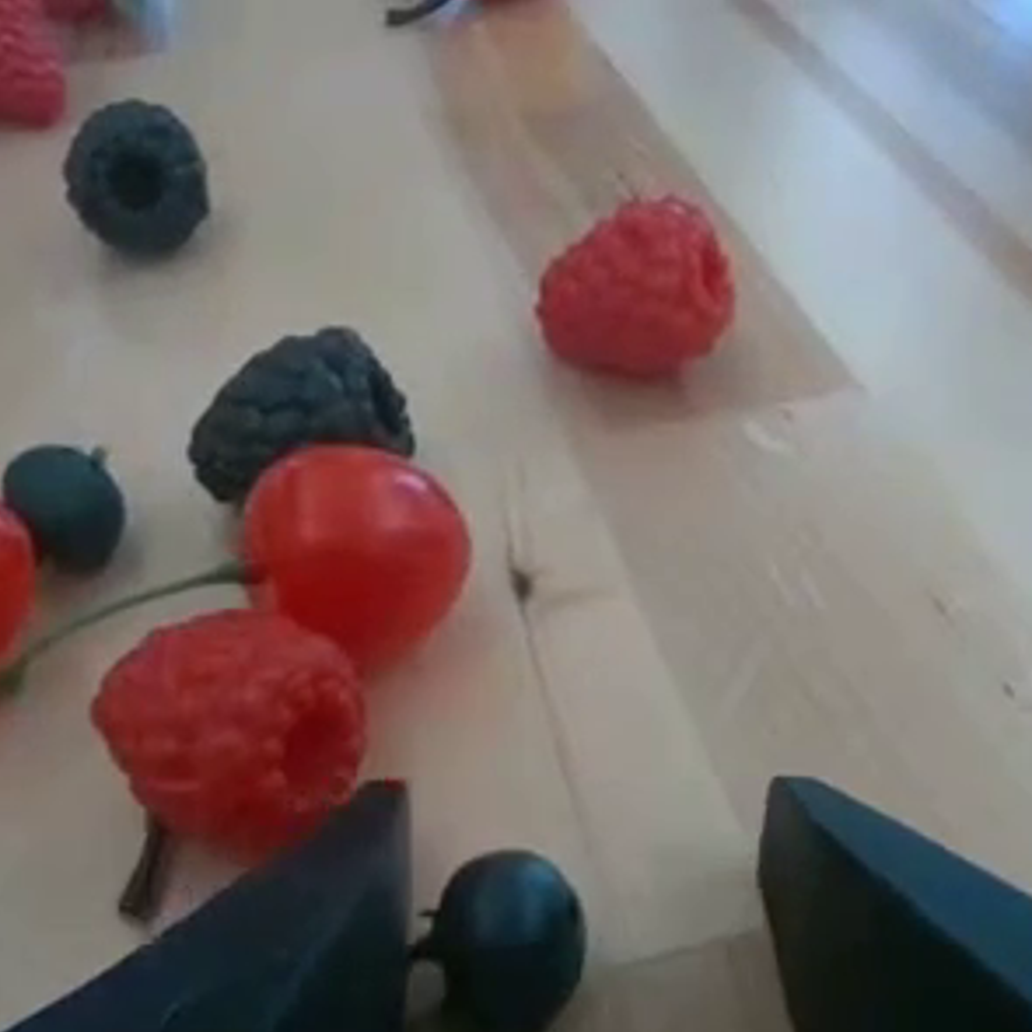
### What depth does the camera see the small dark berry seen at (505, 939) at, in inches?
3.7 in

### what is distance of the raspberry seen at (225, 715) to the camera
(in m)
0.102 m

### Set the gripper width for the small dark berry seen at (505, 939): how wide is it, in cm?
1.3 cm

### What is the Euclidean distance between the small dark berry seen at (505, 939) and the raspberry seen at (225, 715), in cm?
3.2 cm

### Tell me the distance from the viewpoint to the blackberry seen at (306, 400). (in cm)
13.1 cm

